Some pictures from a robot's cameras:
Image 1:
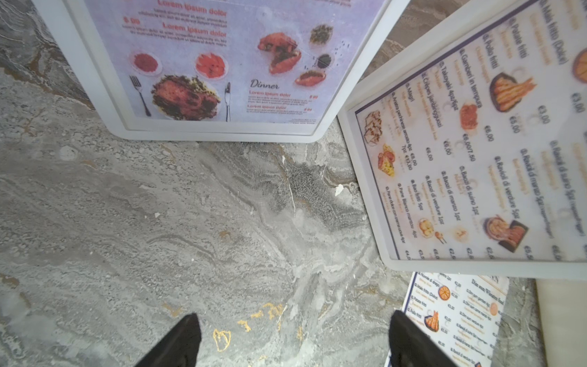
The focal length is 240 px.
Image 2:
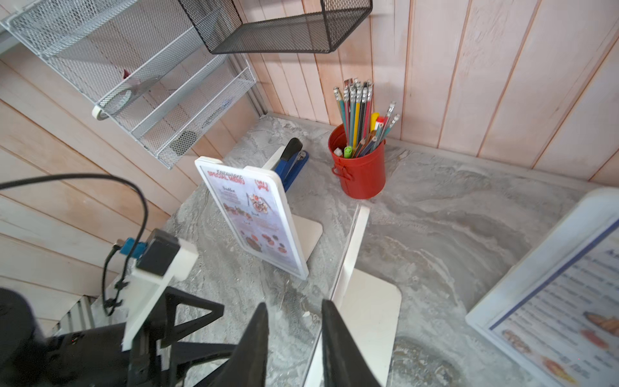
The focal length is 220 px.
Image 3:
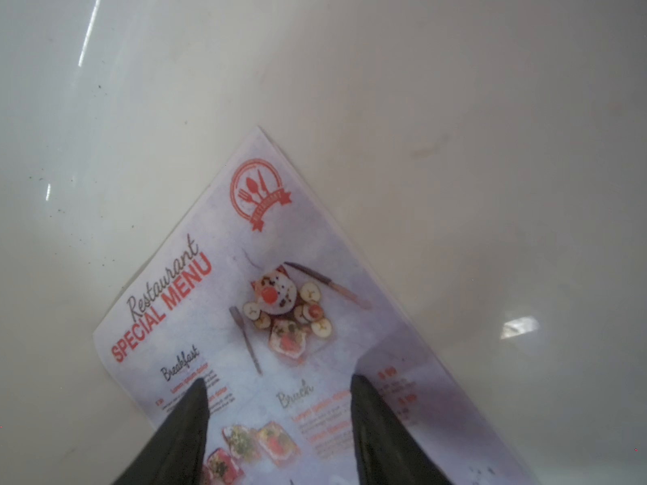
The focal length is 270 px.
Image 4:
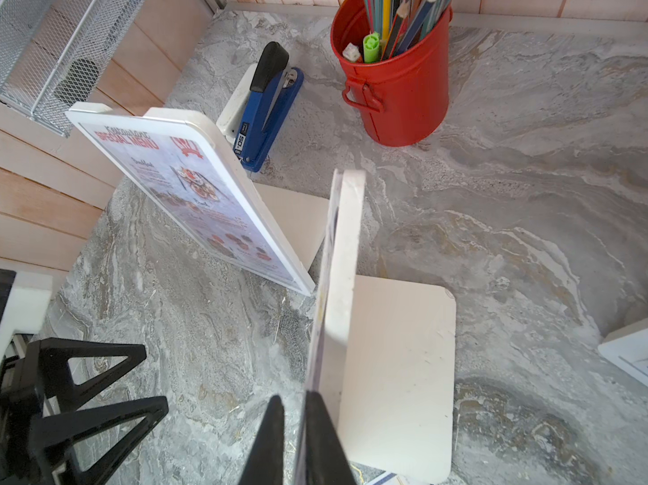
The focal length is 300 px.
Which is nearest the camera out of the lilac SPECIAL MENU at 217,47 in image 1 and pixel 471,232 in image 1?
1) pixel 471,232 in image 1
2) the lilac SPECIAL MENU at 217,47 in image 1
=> 2) the lilac SPECIAL MENU at 217,47 in image 1
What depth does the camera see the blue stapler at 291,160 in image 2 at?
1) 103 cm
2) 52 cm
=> 2) 52 cm
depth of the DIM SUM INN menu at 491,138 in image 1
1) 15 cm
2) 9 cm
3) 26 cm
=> 1) 15 cm
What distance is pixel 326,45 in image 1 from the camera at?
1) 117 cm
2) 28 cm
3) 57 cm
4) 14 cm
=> 4) 14 cm
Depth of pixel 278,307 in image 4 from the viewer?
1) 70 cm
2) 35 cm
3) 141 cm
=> 2) 35 cm
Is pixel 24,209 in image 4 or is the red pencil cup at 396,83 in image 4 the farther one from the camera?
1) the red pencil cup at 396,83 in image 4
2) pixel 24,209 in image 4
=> 2) pixel 24,209 in image 4
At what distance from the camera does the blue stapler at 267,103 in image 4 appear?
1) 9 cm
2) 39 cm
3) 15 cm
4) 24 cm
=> 2) 39 cm
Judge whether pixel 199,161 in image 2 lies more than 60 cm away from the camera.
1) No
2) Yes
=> 1) No
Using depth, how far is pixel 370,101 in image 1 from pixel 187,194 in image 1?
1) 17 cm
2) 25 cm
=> 1) 17 cm
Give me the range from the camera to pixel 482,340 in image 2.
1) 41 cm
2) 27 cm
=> 2) 27 cm
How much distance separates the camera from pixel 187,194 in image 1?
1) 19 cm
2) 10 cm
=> 1) 19 cm
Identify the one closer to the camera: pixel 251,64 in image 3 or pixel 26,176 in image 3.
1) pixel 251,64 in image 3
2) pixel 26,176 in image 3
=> 1) pixel 251,64 in image 3
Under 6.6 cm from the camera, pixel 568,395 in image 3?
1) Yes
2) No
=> 2) No
